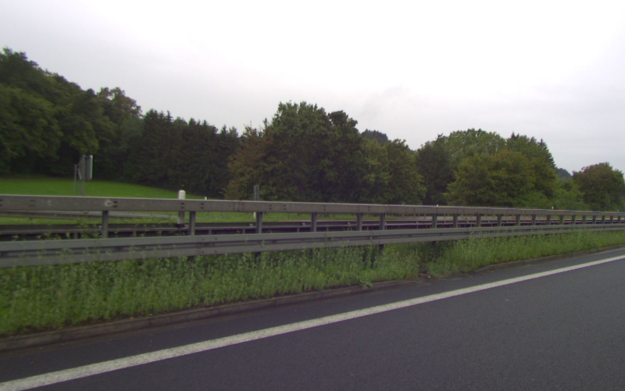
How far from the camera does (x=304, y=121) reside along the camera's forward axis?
35.8 m

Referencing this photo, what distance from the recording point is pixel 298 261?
26.4ft

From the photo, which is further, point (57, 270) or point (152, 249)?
point (152, 249)

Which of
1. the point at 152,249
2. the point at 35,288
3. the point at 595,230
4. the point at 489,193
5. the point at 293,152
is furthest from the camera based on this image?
the point at 489,193

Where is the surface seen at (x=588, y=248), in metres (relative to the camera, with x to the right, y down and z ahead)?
(10.48, 1.94, 16.25)

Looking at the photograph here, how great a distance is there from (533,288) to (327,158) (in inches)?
1150

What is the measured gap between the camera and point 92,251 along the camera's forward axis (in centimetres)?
585

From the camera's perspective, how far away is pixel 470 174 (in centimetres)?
5849

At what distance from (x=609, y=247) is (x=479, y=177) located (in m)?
39.3

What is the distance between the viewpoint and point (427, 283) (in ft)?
29.9

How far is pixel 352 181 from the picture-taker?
39253 mm

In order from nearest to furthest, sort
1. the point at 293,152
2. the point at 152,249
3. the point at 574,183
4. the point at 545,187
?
the point at 152,249
the point at 293,152
the point at 545,187
the point at 574,183

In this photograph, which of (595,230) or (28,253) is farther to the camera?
(595,230)

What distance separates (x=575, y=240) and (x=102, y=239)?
16382 mm

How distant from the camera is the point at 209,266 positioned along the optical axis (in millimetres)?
7347

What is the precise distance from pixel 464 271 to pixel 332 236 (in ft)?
13.2

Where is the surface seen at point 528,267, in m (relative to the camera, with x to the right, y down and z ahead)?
(5.71, 1.83, 11.33)

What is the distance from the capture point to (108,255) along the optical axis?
234 inches

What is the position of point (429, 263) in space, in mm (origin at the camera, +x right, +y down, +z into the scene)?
(2966, 1660, 10881)

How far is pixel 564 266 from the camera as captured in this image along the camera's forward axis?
11.6 m

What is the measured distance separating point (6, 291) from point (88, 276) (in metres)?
0.88

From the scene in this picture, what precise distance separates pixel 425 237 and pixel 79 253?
7.65 metres

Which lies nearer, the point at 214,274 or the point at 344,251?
the point at 214,274
